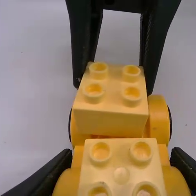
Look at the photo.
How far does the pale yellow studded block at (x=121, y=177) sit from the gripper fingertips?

40 mm

